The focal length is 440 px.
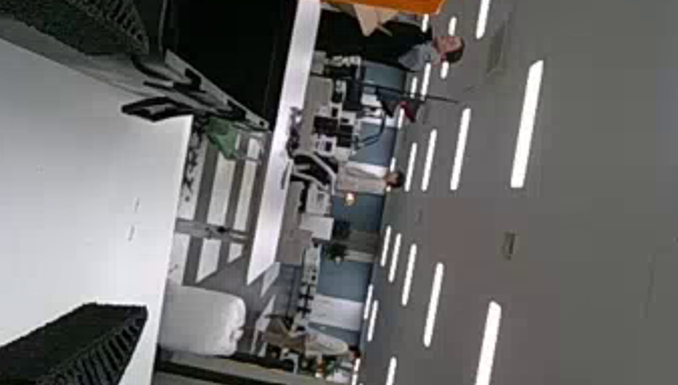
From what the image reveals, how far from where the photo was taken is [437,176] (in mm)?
8198

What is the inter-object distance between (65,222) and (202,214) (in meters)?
2.910

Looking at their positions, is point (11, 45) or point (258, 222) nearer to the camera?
point (11, 45)

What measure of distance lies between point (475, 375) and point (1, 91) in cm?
509.1

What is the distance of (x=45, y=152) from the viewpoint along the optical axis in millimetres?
348

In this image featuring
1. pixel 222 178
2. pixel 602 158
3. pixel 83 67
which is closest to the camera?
pixel 83 67

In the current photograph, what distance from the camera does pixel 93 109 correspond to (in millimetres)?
403

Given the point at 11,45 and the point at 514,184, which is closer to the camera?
the point at 11,45

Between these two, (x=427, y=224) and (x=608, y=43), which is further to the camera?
(x=427, y=224)

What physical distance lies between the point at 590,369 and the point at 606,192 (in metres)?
1.135

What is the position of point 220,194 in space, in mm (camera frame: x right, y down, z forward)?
(-991, 16, 3576)

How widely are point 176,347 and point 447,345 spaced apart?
13.644ft

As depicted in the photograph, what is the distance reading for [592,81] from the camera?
11.347 feet

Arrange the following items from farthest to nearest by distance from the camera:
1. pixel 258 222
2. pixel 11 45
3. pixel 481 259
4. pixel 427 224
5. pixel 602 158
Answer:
1. pixel 427 224
2. pixel 481 259
3. pixel 602 158
4. pixel 258 222
5. pixel 11 45

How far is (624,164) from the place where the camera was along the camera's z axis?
286.8cm

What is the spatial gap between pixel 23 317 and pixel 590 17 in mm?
4341

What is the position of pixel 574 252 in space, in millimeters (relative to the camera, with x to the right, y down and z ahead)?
(1687, 433, 3258)

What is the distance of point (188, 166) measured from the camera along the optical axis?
2.734m

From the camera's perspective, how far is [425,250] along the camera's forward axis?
26.443 ft

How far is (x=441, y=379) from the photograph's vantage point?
226.14 inches

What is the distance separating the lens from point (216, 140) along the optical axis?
268.7 centimetres

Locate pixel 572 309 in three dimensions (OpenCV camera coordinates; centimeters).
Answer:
(161.1, 80.9, 314.7)

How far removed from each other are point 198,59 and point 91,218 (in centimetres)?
24.3
